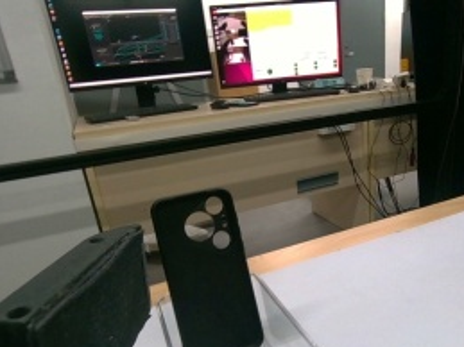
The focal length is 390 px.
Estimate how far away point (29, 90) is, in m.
1.182
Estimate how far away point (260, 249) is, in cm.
204.4
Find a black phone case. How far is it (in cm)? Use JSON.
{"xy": [196, 299], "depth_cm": 37.1}
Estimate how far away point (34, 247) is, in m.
1.313
